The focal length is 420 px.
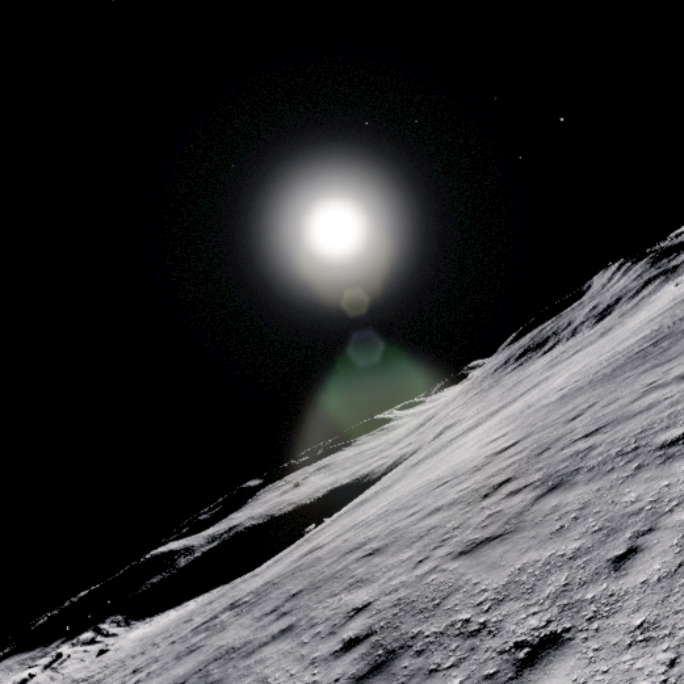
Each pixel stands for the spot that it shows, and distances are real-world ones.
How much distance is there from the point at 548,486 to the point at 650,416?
2402 millimetres

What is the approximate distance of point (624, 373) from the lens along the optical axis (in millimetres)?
12774

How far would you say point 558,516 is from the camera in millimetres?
6080

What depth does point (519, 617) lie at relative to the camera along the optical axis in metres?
4.42

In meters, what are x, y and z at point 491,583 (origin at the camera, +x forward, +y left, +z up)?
(5.43, -1.93, -3.07)

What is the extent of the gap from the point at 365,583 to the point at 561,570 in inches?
184

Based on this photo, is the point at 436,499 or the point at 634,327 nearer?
the point at 436,499

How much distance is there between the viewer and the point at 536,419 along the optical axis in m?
14.4

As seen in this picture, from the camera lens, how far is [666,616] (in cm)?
324

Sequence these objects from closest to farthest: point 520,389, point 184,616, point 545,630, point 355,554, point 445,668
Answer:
point 545,630 → point 445,668 → point 355,554 → point 184,616 → point 520,389

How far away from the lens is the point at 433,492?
12.7 metres

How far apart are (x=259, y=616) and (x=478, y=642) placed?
8019 millimetres

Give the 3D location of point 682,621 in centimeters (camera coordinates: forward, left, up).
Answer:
(310, -252, -206)

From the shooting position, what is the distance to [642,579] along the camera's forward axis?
12.5 feet

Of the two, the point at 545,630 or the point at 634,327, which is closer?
the point at 545,630

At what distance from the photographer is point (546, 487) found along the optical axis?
294 inches

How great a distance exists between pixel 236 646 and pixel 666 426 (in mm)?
9512

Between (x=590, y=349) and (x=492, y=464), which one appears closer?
(x=492, y=464)

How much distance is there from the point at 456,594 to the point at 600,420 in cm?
589

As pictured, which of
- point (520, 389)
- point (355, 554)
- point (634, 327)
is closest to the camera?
point (355, 554)

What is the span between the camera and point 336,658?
6078 millimetres

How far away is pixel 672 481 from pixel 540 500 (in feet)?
7.58

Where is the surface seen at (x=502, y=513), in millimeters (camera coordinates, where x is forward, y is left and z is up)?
(7561, -2897, -3069)
